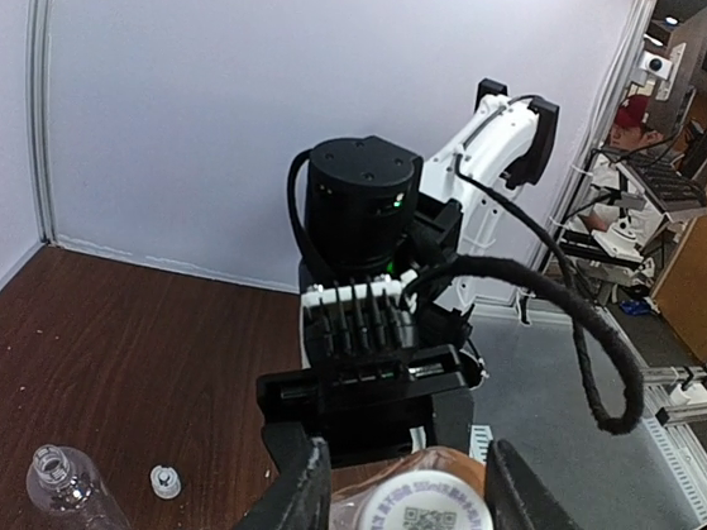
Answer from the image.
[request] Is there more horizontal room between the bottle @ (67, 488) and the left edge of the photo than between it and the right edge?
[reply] No
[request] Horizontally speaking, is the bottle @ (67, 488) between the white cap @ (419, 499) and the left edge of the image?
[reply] Yes
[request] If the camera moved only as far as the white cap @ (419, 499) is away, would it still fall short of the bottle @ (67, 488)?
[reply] Yes
